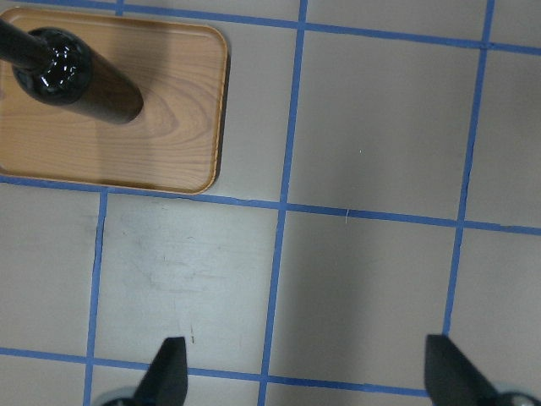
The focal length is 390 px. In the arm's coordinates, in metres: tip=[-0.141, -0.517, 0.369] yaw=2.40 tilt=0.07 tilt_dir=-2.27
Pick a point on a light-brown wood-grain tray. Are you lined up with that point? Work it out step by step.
Light-brown wood-grain tray: pixel (164, 151)
Going straight down, the gripper lands at: (283, 236)
Gap right in the picture ≈ -0.158 m
Gap up in the picture ≈ 0.115 m
Picture right, in the arm's axes = (cos(yaw), sin(yaw)) = (cos(2.40), sin(2.40)) = (-0.737, 0.675)
Picture up, in the arm's axes = (-sin(yaw), cos(yaw)) = (-0.675, -0.737)
Move = gap right · picture right + gap up · picture up = -0.158 · (-0.737, 0.675) + 0.115 · (-0.675, -0.737) = (0.039, -0.191) m
New position = tip + move = (-0.141, -0.517) + (0.039, -0.191) = (-0.102, -0.708) m
Length of the move = √(0.039² + (-0.191)²) = 0.195 m
Lined up (within 0.02 m)? 0.195 ≥ 0.02, so no
